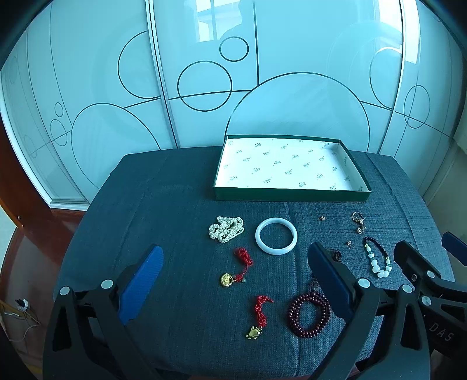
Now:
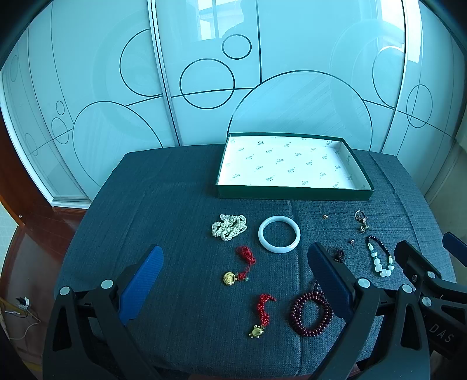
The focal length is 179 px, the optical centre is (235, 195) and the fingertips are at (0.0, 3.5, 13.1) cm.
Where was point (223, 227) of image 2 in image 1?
[220, 229]
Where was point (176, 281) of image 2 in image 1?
[175, 283]
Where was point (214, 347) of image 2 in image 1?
[213, 348]
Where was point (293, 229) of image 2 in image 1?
[290, 231]
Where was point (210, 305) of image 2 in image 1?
[209, 306]
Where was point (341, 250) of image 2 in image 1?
[338, 252]
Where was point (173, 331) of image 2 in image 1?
[170, 332]
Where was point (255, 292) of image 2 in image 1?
[253, 293]
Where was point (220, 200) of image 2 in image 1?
[218, 202]
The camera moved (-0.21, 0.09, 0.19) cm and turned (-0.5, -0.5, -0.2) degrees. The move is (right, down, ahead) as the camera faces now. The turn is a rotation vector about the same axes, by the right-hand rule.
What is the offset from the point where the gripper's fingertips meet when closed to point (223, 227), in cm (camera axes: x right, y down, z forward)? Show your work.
Match in image 1: (220, 229)
Lens distortion: small
With the camera's turn undone = (220, 229) rotated by (0.5, 0.5, 0.2) degrees = (221, 227)
Parallax in x = 221 − 223 = -2 px, too small to triangulate
Depth ≈ 29.9 cm
Right of the camera ≈ -2.2 cm
Down from the camera ≈ 5.3 cm
From the fingertips = (right, down, depth) − fingertips = (-2.2, 5.3, 29.9) − (0.0, 3.5, 13.1) = (-2.2, 1.8, 16.8) cm
Between the fingers? no
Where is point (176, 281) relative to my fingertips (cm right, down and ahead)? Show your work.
Match in image 1: (175, 283)
Lens distortion: too large to triangulate
Depth ≈ 23.9 cm
Right of the camera ≈ -9.0 cm
Down from the camera ≈ 13.1 cm
From the fingertips = (right, down, depth) − fingertips = (-9.0, 13.1, 23.9) − (0.0, 3.5, 13.1) = (-9.0, 9.6, 10.8) cm
Between the fingers? no
